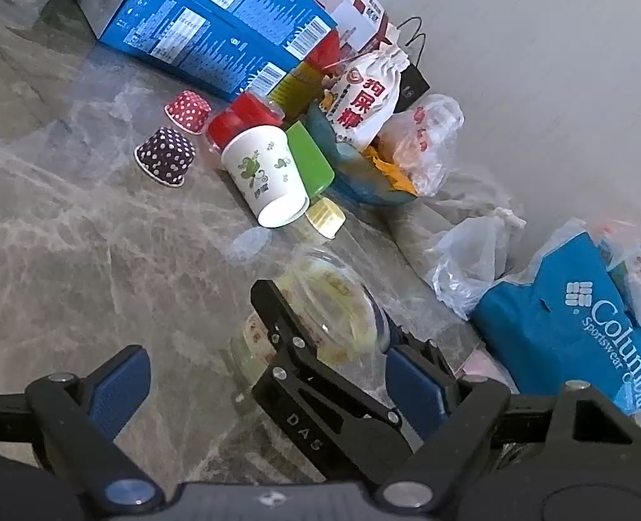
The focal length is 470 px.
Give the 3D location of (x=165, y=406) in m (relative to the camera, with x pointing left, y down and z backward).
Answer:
(0.072, 0.070, -0.206)

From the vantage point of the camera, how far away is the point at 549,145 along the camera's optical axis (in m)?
0.988

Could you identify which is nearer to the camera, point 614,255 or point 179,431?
point 179,431

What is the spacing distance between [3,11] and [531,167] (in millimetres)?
1048

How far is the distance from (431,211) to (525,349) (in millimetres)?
283

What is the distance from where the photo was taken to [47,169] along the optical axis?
0.250 m

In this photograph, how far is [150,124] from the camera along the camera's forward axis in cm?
40.6

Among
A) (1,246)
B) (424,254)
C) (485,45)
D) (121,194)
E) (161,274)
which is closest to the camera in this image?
(1,246)

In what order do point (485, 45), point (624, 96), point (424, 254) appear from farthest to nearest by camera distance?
point (485, 45)
point (624, 96)
point (424, 254)

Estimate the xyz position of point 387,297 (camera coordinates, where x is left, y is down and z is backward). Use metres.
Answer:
(-0.082, 0.044, -0.563)

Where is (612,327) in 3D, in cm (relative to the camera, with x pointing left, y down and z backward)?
(-48.3, 11.2, -66.1)

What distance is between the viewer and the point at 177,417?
0.680 ft

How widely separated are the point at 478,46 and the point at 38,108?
1080mm

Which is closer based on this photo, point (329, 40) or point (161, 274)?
point (161, 274)

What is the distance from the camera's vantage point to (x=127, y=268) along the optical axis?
25.2 cm

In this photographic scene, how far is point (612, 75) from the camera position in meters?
0.906

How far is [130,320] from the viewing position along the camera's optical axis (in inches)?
8.93

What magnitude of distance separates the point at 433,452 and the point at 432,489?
0.011 metres

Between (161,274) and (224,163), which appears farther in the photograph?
(224,163)

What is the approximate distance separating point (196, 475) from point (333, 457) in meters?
0.062

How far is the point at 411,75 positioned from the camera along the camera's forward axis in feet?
3.537

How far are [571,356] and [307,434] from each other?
2.106 ft

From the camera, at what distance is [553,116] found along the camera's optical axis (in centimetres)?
98.3
